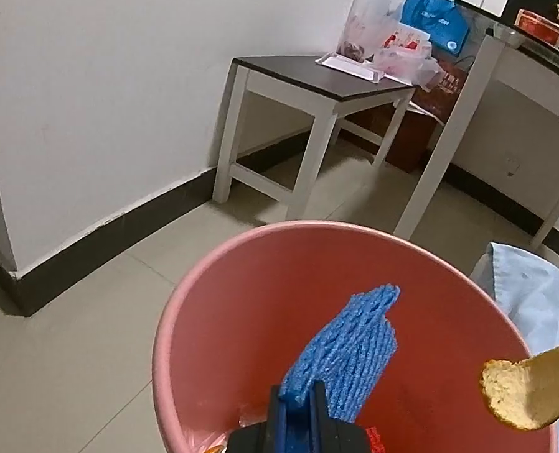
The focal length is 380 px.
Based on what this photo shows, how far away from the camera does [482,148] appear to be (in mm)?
1693

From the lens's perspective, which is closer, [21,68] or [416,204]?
[21,68]

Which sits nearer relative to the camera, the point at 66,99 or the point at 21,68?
the point at 21,68

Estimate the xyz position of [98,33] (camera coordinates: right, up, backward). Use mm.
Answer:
(-313, 352, -558)

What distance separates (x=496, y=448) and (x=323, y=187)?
127.8 cm

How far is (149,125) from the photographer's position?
80.5 cm

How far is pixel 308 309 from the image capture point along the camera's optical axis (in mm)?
273

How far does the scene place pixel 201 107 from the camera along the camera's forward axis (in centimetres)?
93.6

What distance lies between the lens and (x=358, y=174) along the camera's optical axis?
5.274ft

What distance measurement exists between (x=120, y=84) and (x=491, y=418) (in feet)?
2.510

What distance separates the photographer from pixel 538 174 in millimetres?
1580

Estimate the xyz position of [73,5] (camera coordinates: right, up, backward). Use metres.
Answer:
(-0.330, 0.376, -0.480)

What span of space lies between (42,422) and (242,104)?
883 mm

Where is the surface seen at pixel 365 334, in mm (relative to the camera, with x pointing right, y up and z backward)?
(34, -42, -142)

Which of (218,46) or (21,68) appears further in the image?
(218,46)

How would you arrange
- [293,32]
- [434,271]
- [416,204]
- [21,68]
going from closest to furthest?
[434,271] → [21,68] → [416,204] → [293,32]

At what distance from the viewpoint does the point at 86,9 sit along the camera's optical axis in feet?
1.661

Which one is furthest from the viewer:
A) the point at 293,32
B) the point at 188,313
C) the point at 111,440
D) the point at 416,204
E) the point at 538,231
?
the point at 538,231

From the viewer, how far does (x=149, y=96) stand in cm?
75.6

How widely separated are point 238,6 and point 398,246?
826 mm

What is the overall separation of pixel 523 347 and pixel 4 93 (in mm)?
698

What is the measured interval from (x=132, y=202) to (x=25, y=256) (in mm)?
301

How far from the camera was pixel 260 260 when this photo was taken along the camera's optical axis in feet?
0.766
